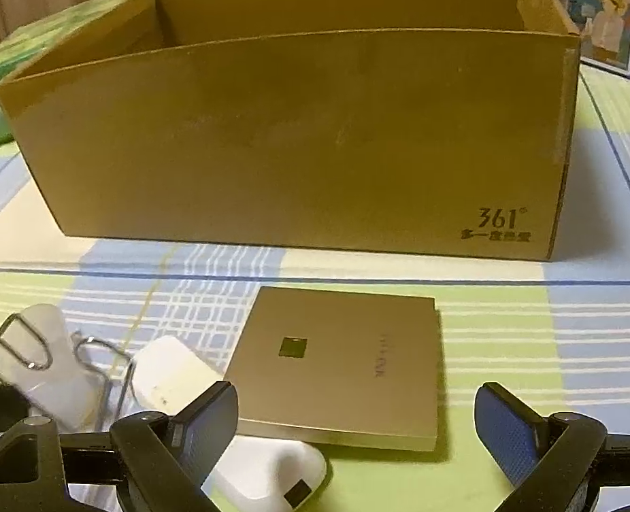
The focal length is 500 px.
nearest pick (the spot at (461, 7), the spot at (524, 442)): the spot at (524, 442)
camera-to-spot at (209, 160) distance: 27 centimetres
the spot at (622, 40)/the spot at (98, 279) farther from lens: the spot at (622, 40)
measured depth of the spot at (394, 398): 19 centimetres
